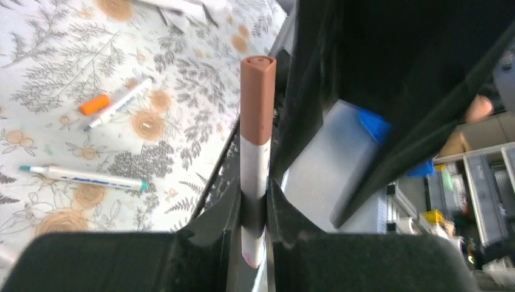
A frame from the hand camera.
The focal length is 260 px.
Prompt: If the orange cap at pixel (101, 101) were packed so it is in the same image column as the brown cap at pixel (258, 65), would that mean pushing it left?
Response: No.

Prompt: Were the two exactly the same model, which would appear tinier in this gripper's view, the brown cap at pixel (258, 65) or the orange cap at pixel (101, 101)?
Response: The orange cap.

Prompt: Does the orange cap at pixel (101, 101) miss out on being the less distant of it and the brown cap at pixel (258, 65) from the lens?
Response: Yes.

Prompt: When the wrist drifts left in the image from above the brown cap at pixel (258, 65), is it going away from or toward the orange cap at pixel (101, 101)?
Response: Toward.

